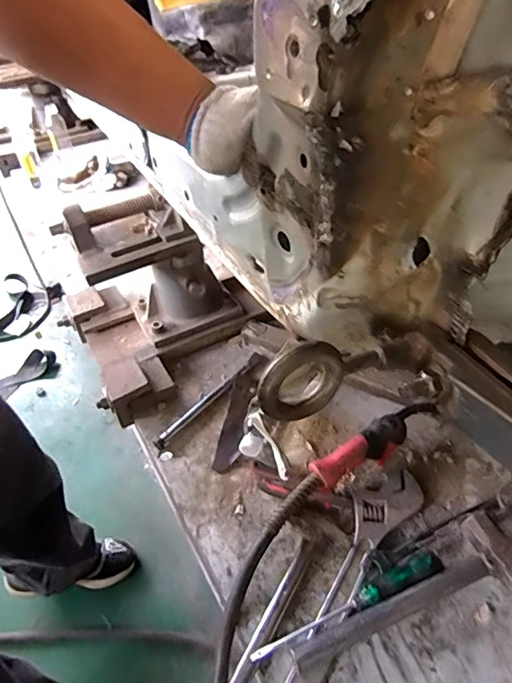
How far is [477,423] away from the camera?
34.1cm

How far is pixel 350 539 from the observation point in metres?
0.674

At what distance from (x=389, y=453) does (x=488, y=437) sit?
0.460 m

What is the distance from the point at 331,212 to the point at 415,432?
0.568 meters

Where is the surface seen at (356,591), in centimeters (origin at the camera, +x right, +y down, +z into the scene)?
(12.7, 31.5, 62.4)

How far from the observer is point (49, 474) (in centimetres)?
82.1

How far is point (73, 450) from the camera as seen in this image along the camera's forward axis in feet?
4.661

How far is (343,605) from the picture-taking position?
24.13 inches

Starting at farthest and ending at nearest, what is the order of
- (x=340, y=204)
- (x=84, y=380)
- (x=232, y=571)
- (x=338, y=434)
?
(x=84, y=380), (x=338, y=434), (x=232, y=571), (x=340, y=204)

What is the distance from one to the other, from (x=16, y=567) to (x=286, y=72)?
3.642ft

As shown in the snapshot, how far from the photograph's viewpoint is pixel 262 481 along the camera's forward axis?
0.741 m

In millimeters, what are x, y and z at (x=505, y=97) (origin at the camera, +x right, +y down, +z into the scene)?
(139, -136, 272)

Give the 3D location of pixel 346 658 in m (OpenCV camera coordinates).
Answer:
(0.107, 0.375, 0.585)

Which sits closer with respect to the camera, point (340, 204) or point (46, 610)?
point (340, 204)

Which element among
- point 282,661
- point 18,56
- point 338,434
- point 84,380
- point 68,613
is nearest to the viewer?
point 18,56

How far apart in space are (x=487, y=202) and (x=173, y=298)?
71.6 cm

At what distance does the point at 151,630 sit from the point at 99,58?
3.654 ft

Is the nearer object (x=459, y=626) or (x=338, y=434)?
(x=459, y=626)

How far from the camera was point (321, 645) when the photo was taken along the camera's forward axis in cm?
56.6

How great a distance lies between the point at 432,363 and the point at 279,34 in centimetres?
24.3

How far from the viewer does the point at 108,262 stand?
2.574 feet

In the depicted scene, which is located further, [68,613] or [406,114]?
[68,613]

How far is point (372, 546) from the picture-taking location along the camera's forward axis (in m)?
0.665
